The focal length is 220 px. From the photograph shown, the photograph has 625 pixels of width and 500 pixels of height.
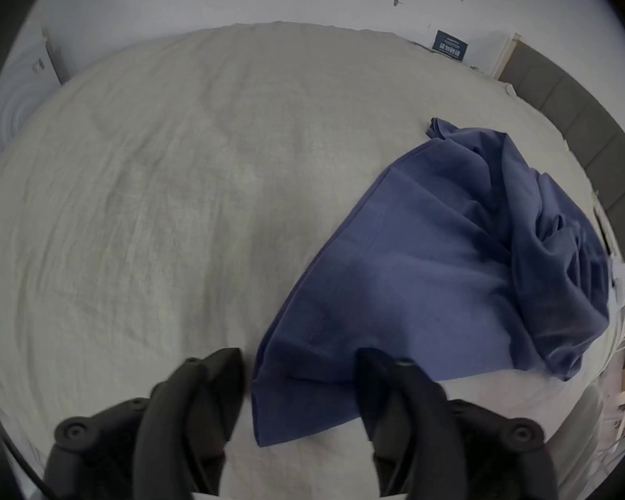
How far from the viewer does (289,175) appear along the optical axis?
0.575 ft

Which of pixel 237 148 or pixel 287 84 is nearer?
pixel 237 148

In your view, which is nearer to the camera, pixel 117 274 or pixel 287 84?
pixel 117 274

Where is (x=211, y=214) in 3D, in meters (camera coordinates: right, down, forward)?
(-0.074, -0.026, 0.152)

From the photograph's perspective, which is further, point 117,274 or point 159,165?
point 159,165

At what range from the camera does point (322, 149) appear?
0.193 metres

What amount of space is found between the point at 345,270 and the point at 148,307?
0.138 metres

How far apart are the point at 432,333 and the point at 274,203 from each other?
0.519 ft

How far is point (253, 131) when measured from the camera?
19.4cm

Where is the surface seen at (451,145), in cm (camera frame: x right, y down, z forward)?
(13.2, -9.8, 17.1)

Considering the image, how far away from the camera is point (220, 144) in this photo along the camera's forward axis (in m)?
0.183

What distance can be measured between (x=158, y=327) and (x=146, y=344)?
0.015 meters

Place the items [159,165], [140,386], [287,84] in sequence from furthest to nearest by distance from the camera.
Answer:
[287,84] > [159,165] > [140,386]

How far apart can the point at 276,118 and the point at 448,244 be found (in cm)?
20.9

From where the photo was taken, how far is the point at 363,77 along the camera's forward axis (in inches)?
11.08

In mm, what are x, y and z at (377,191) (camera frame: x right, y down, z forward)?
(56, -50, 182)

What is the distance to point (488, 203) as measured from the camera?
17.3 centimetres

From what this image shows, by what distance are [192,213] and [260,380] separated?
12.7cm

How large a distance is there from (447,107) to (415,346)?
37.3cm

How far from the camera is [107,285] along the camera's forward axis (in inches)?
4.65

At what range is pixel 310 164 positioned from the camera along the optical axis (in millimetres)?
183

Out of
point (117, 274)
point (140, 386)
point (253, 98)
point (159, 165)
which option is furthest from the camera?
point (253, 98)

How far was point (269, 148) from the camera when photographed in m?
0.186
